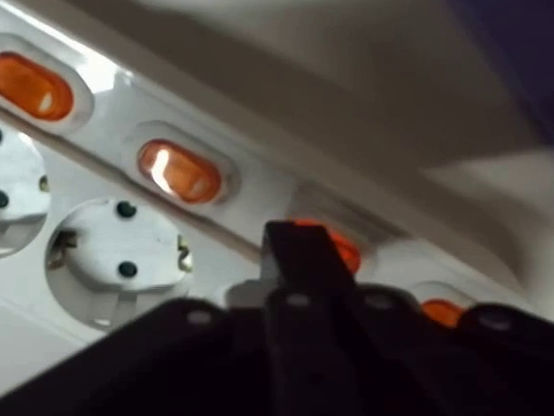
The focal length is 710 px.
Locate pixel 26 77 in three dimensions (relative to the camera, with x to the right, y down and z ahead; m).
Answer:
(-0.060, -0.032, 0.164)

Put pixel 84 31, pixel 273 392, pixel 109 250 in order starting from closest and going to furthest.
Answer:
pixel 273 392 < pixel 84 31 < pixel 109 250

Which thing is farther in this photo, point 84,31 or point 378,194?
point 378,194

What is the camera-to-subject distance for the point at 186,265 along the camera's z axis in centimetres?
19.0

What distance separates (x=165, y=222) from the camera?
0.197 meters

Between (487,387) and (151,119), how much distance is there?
103 millimetres

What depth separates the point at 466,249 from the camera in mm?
208

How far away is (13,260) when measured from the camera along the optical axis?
0.591 ft

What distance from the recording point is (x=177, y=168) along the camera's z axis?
0.579 feet

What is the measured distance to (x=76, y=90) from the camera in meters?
0.167

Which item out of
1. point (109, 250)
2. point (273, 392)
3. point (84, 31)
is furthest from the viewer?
point (109, 250)

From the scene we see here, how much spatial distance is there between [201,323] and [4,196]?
10.2 centimetres

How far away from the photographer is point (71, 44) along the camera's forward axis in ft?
0.539

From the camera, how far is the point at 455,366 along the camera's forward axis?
0.106 m

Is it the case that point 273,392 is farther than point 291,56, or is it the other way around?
point 291,56

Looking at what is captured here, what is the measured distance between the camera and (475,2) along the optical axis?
20.3 cm

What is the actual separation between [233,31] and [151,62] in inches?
1.09

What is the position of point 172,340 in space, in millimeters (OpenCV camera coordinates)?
(-17, 21, 112)

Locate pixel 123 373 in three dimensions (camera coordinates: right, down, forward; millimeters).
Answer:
(-23, 24, 103)

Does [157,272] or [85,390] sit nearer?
[85,390]

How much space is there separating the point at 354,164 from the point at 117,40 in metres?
0.080

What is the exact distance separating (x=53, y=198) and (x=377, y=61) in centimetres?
9.9

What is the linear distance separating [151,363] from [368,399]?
35mm
